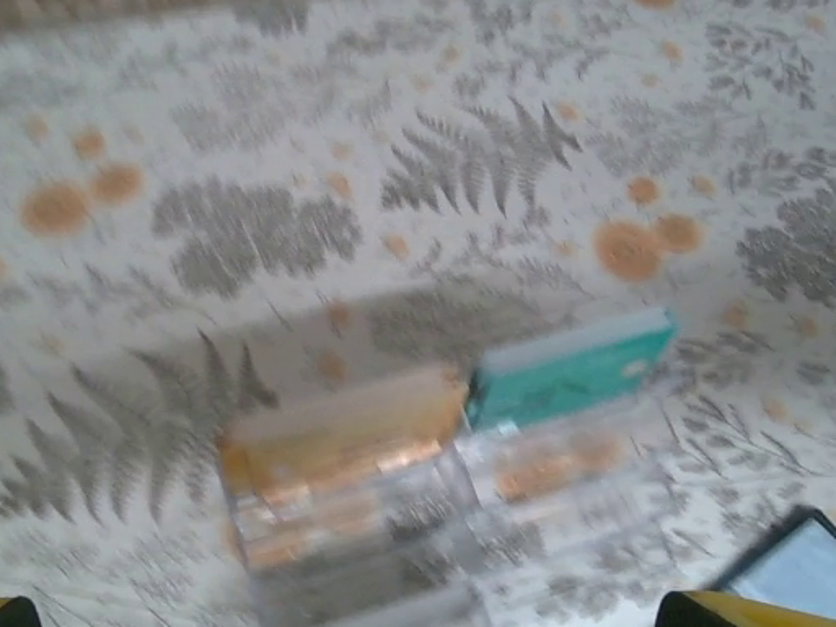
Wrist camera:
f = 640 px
If a robot used the teal card located at (572,367)'s position as its estimate of where the orange card located at (336,440) is, which way would that estimate be off in the image, left or right?
A) left
B) right
B
With image x growing to the right, if the target is the orange card located at (336,440) and the gripper is at the teal card located at (572,367), is the error (target x minus gripper x) positive or negative?
A) positive
B) negative
B
